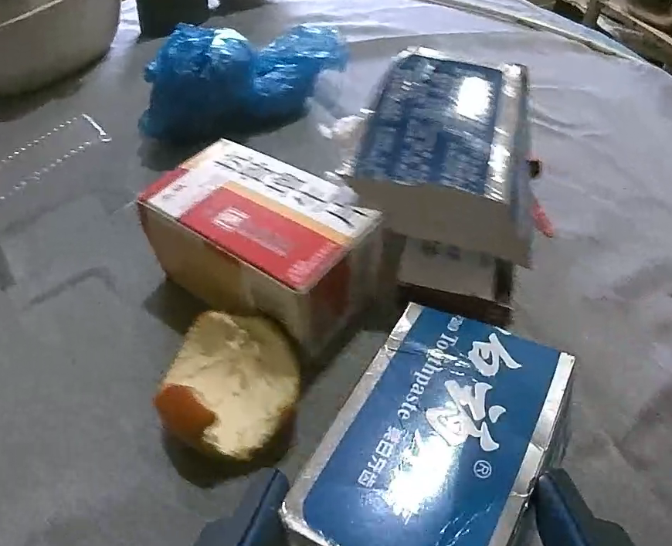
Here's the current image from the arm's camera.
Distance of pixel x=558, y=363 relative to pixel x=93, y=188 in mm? 250
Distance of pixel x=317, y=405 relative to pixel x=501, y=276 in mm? 84
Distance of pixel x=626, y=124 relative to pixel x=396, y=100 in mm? 268
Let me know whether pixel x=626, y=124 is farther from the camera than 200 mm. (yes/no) Yes.
